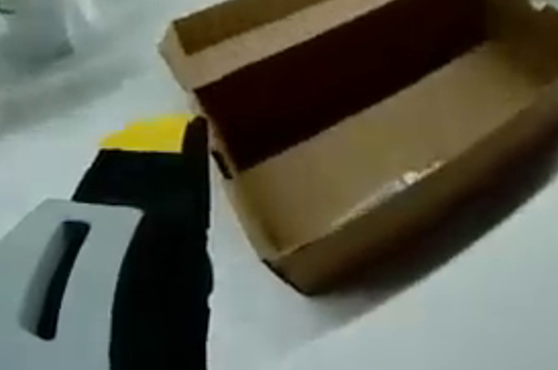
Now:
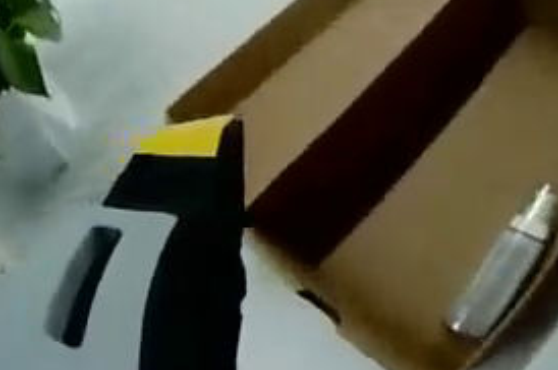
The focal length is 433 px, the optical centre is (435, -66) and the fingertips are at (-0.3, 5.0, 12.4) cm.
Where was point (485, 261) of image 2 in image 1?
[370, 197]
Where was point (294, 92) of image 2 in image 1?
[271, 42]
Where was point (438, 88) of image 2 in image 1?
[390, 60]
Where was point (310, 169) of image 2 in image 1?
[253, 92]
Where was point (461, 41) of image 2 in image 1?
[419, 29]
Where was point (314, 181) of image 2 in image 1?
[258, 105]
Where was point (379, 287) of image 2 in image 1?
[281, 198]
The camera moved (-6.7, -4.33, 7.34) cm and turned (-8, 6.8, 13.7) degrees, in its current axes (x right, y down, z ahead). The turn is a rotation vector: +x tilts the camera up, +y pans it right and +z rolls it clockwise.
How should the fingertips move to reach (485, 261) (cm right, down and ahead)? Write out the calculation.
In image 1: (370, 197)
Lens distortion: too large to triangulate
Depth by eye ≈ 21.0 cm
Right of the camera ≈ 3.1 cm
Down from the camera ≈ 20.3 cm
Offset = (right, down, depth) − fingertips = (3.1, 20.3, 21.0) − (-0.3, 5.0, 12.4) = (3.4, 15.3, 8.6) cm
Between the fingers? no
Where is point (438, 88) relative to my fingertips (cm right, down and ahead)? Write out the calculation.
In image 1: (390, 60)
Lens distortion: small
With the camera's turn undone = (390, 60) rotated by (8, -6.8, -13.7) degrees = (364, 11)
Shift in y = 11 − 88 = -77 px
Pixels from centre = 11 − (-66) = 77 px
Depth = (focal length × move down − pixels from centre × move ahead) / shift = (433 × (-4.33) − 77 × 7.34) / (-77) = (-1874.89 − 565.18) / (-77) = -2440.07 / (-77) = 31.7 cm
Right of the camera ≈ 0.2 cm
Down from the camera ≈ 11.8 cm
Offset = (right, down, depth) − fingertips = (0.2, 11.8, 31.7) − (-0.3, 5.0, 12.4) = (0.5, 6.8, 19.3) cm
Between the fingers? no
